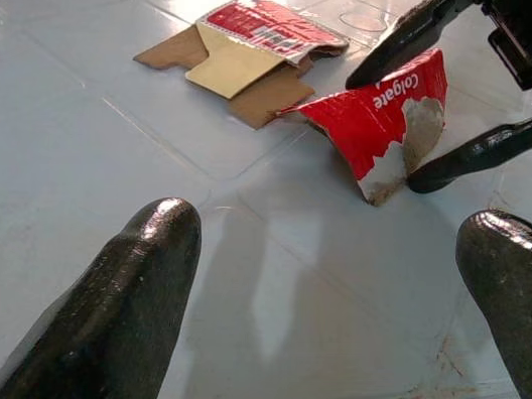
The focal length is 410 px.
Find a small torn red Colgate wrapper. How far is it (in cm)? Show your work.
Position in the image: (383, 124)
Opposite edges: (363, 87), (402, 183)
Apparent size = √((402 − 363)² + (183 − 87)²) = 104 px
True size ≈ 5.4 cm
Distance from the camera = focal length × true size ÷ apparent size = 410 × 5.4 ÷ 104 = 21.3 cm
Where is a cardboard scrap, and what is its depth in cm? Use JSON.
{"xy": [247, 50], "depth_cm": 26.4}
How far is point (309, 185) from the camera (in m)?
0.19
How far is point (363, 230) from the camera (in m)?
0.18
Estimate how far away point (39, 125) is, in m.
0.20
